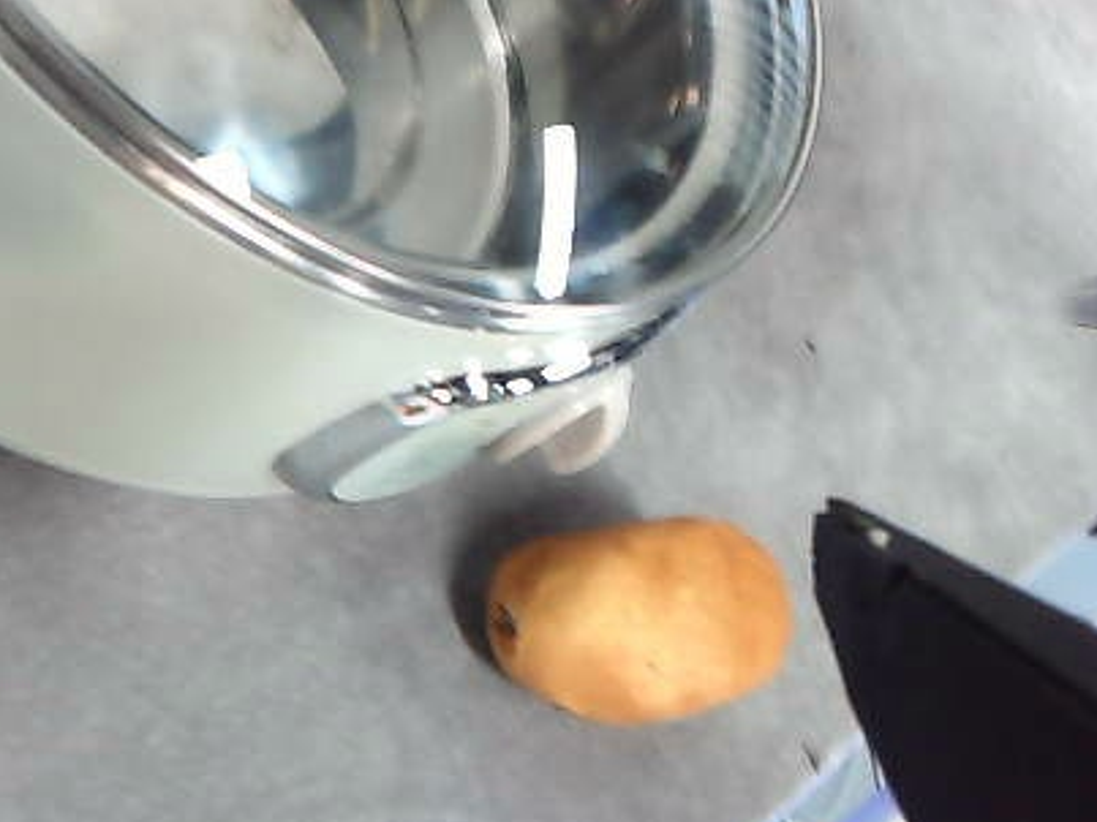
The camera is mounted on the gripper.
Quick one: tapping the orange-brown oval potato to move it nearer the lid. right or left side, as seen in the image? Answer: right
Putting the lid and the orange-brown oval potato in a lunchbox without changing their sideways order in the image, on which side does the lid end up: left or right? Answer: left
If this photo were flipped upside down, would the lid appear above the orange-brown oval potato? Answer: no
